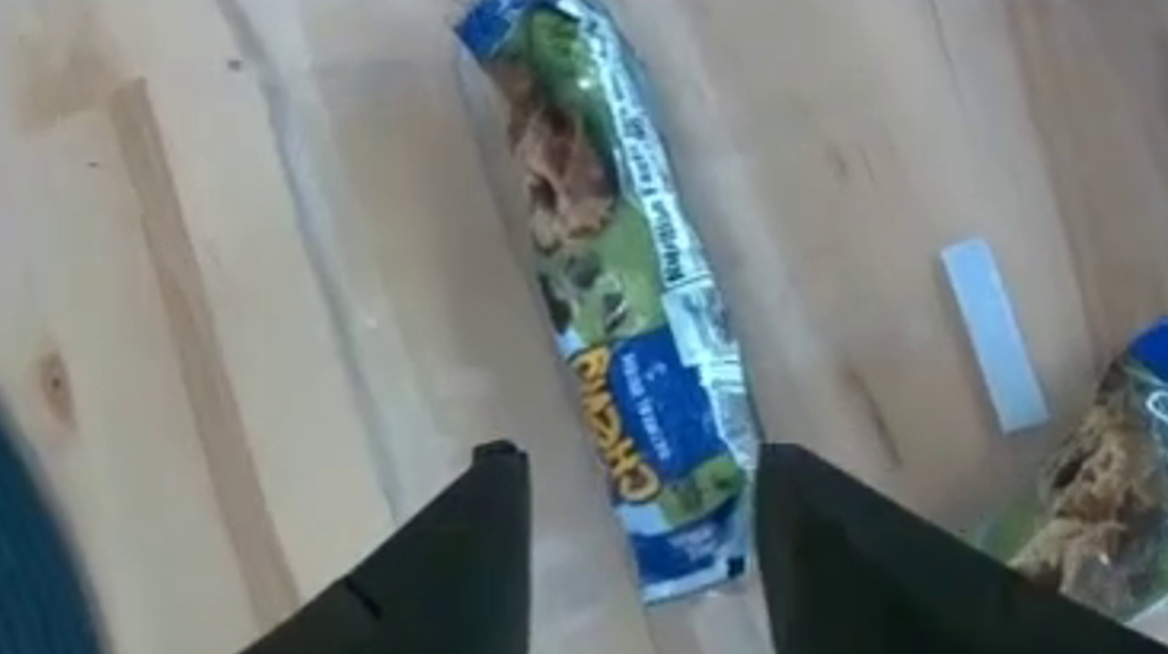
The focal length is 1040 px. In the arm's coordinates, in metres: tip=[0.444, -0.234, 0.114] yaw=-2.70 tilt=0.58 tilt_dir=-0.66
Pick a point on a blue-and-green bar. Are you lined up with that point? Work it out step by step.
Blue-and-green bar: at (604, 346)
Spot straight below the gripper: (769, 487)
Gap right in the image ≈ -0.029 m
Gap up in the image ≈ 0.028 m
Image right, in the arm's axes = (cos(yaw), sin(yaw)) = (cos(-2.70), sin(-2.70)) = (-0.904, -0.427)
Image up, in the arm's axes = (-sin(yaw), cos(yaw)) = (0.427, -0.904)
Move = gap right · image right + gap up · image up = -0.029 · (-0.904, -0.427) + 0.028 · (0.427, -0.904) = (0.038, -0.013) m
New position = tip + move = (0.444, -0.234) + (0.038, -0.013) = (0.482, -0.247) m
Distance to move = √(0.038² + (-0.013)²) = 0.040 m
Lined up (within 0.02 m)? 0.040 ≥ 0.02, so no
